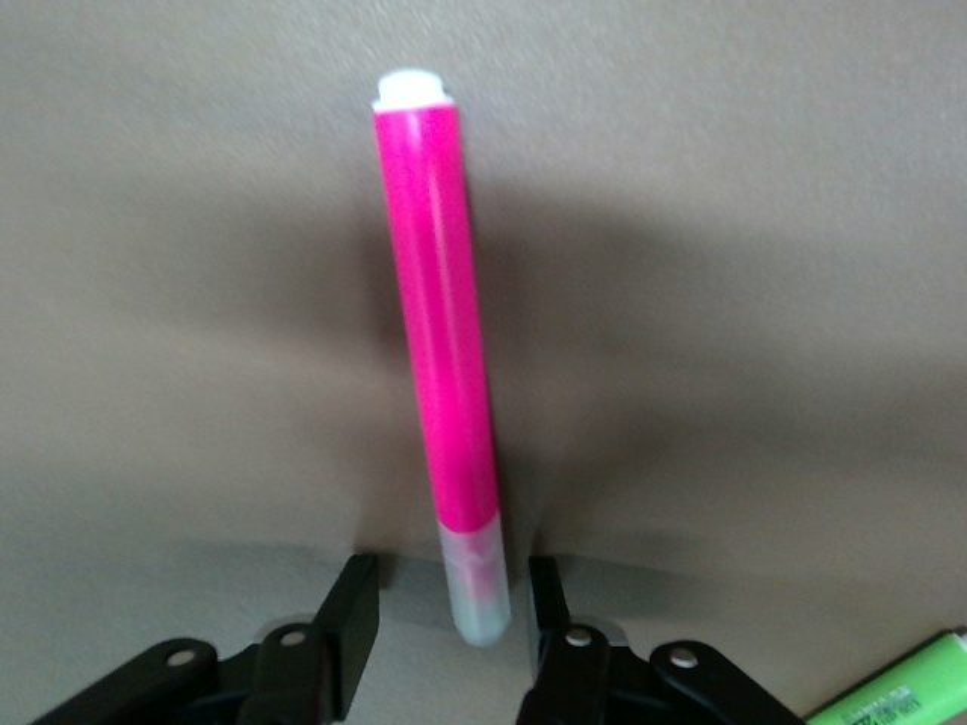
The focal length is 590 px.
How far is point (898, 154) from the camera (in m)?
0.119
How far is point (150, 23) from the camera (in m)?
0.108
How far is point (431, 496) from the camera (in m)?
0.147
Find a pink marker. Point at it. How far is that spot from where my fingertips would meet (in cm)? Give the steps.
Where the fingertips would meet: at (451, 590), depth: about 16.4 cm
Pink marker: at (414, 117), depth: about 10.4 cm
Ahead = object depth - fingertip depth = 10.4 - 16.4 = -6.0 cm
Right of the fingertips: about -0.3 cm
Down from the fingertips: about -10.7 cm
Straight-line distance = sqrt(ahead^2 + right^2 + down^2) = sqrt((-6.0)^2 + (-0.3)^2 + (-10.7)^2) = 12.3 cm
